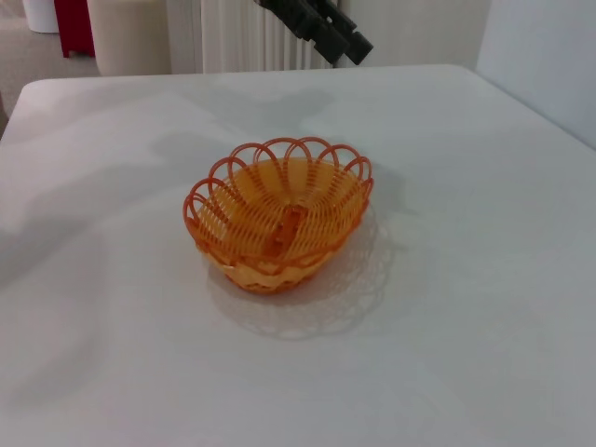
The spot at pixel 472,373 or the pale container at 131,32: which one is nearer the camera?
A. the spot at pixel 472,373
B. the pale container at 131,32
A
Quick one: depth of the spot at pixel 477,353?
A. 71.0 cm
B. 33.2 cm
B
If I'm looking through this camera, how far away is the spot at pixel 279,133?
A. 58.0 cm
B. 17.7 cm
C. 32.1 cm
A
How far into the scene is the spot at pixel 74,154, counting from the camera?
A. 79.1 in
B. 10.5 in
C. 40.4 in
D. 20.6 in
D
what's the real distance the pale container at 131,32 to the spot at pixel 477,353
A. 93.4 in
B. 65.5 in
B
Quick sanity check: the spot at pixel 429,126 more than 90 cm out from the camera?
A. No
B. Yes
A
